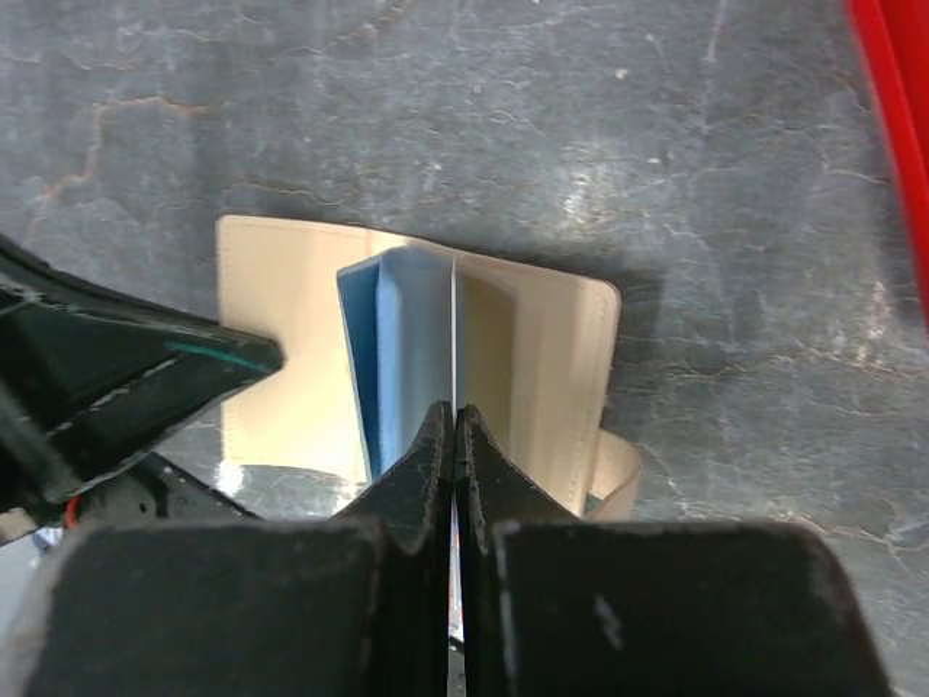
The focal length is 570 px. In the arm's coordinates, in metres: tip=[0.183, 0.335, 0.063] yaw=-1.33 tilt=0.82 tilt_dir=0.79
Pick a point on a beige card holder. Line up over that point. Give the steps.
Beige card holder: pixel (540, 325)
Going straight down, the gripper lands at: (513, 383)
Offset right in the picture ≈ 0.007 m
Offset up in the picture ≈ 0.018 m
Picture right, in the arm's axes = (cos(yaw), sin(yaw)) = (cos(-1.33), sin(-1.33)) = (0.238, -0.971)
Picture up, in the arm's axes = (-sin(yaw), cos(yaw)) = (0.971, 0.238)
Move = offset right * picture right + offset up * picture up = 0.007 * (0.238, -0.971) + 0.018 * (0.971, 0.238) = (0.019, -0.003) m
Goal = tip + move = (0.183, 0.335) + (0.019, -0.003) = (0.202, 0.332) m
Distance to move = sqrt(0.019^2 + (-0.003)^2) = 0.019 m
Lined up to begin with (within 0.02 m)? 0.019 < 0.02, so yes
